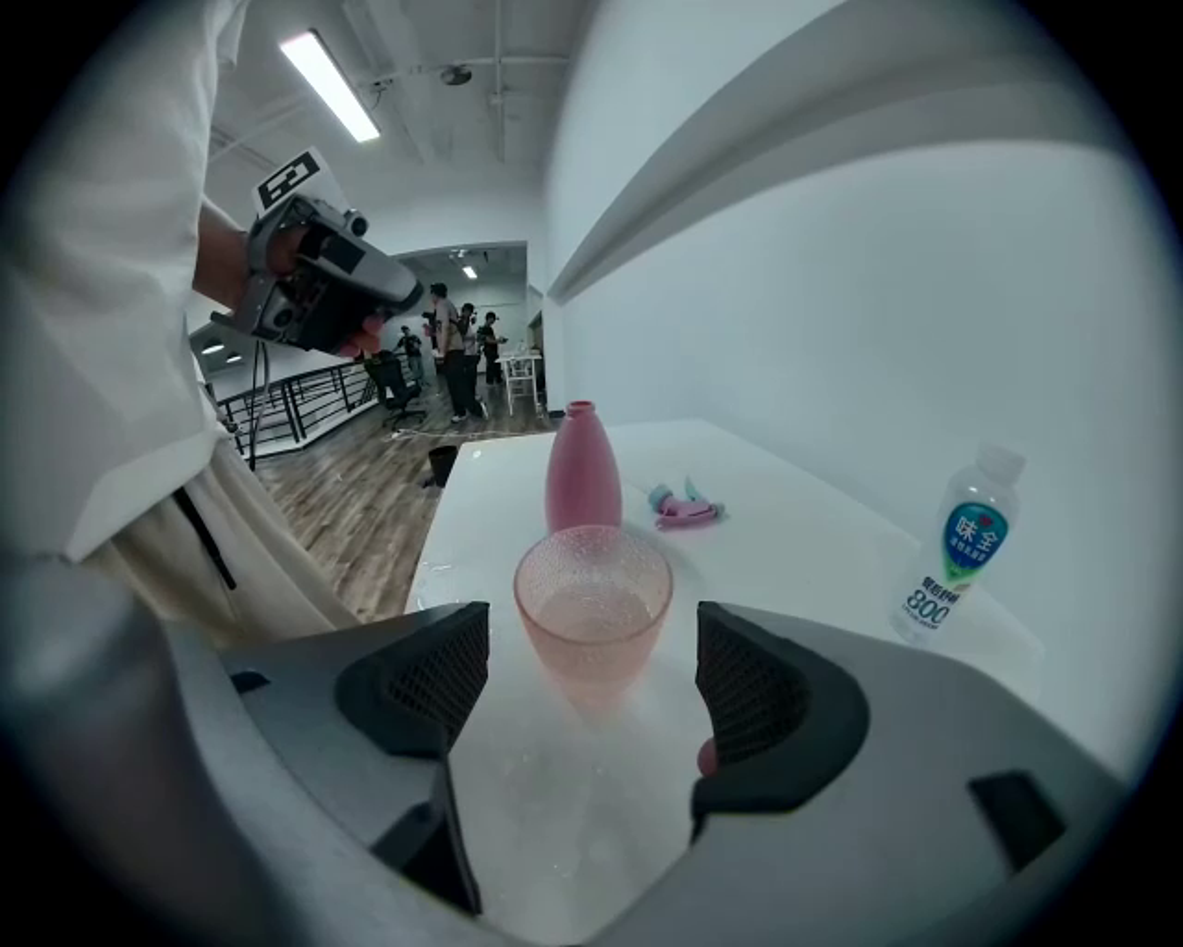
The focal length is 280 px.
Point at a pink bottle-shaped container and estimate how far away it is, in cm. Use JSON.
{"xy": [583, 472], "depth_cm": 25.3}
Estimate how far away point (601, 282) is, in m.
1.48
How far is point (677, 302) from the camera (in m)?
0.81
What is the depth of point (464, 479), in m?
0.44
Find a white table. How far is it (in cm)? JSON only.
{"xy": [812, 539], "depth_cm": 27.9}
